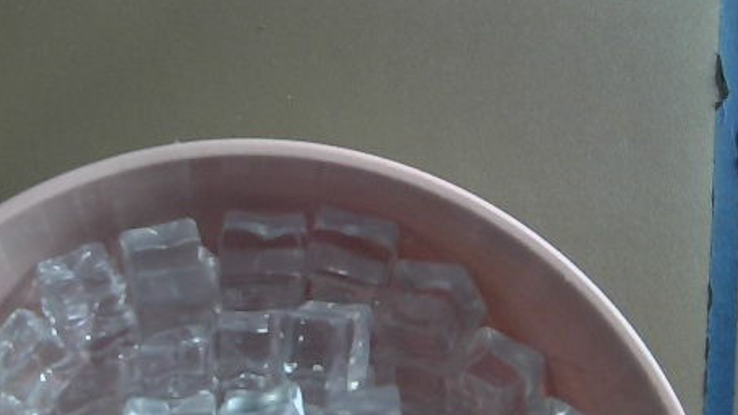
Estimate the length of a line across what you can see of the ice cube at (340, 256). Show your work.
True size: about 2.3 cm
Edges: (308, 250), (391, 266)
Size in the image = sqrt((391 - 308)^2 + (266 - 250)^2) = 85 px
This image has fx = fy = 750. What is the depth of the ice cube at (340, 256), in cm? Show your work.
Depth = focal length * true size / size in the image = 750 * 2.3 / 85 = 20.3 cm
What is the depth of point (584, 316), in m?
0.16
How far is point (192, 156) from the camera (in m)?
0.15
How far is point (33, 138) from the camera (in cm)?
25.3
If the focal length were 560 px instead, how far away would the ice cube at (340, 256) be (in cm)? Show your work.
Depth = focal length * true size / size in the image = 560 * 2.3 / 85 = 15.2 cm
